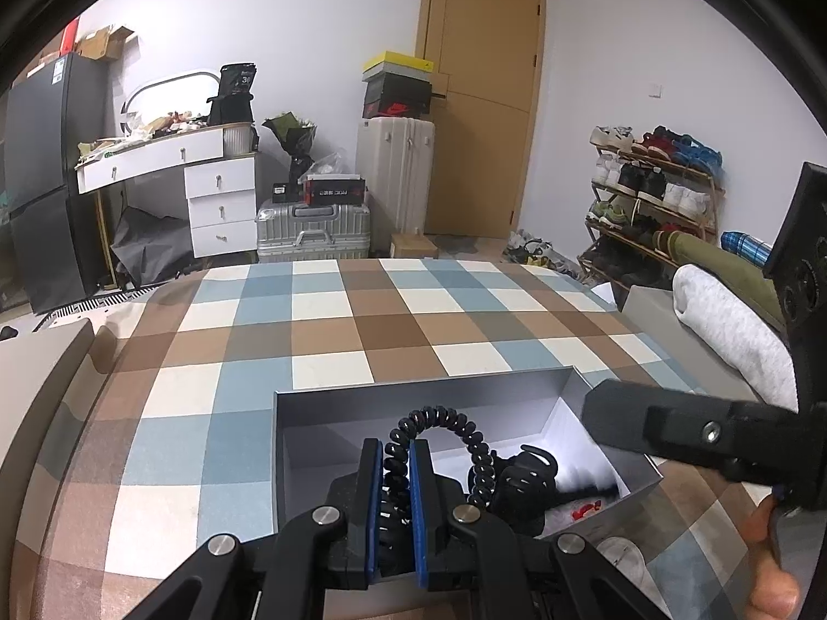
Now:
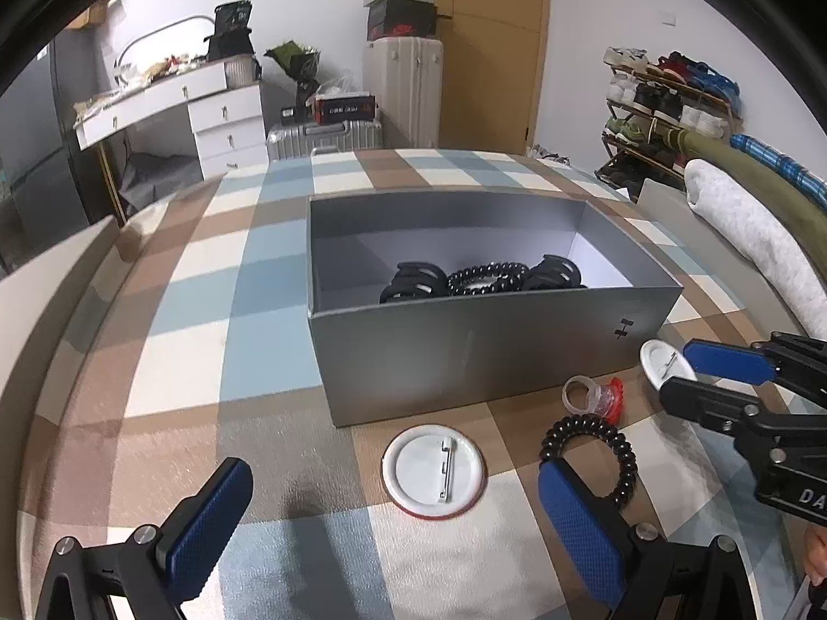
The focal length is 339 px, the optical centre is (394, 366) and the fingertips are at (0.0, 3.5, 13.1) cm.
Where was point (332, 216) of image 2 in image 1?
[300, 406]
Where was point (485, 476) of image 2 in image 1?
out of view
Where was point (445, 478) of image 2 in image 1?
out of view
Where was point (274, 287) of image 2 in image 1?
[243, 451]
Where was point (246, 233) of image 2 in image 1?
[219, 367]
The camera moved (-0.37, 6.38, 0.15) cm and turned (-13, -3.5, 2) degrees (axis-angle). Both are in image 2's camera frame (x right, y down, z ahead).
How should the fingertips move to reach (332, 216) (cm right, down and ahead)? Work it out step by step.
Match in image 1: (300, 406)
Lens distortion: too large to triangulate
Depth by eye ≈ 16.4 cm
Right of the camera ≈ -3.3 cm
Down from the camera ≈ -7.9 cm
From the fingertips = (right, down, depth) − fingertips = (-3.3, -7.9, 16.4) − (0.0, 3.5, 13.1) = (-3.3, -11.4, 3.3) cm
If I closed now, would that point be between the fingertips? no
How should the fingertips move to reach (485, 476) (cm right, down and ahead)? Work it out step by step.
Match in image 1: out of view, so can't triangulate
Depth by eye ≈ 13.1 cm
Right of the camera ≈ 3.7 cm
Down from the camera ≈ 4.5 cm
From the fingertips = (right, down, depth) − fingertips = (3.7, 4.5, 13.1) − (0.0, 3.5, 13.1) = (3.7, 1.0, 0.0) cm
If I closed now, would that point be between the fingertips? maybe
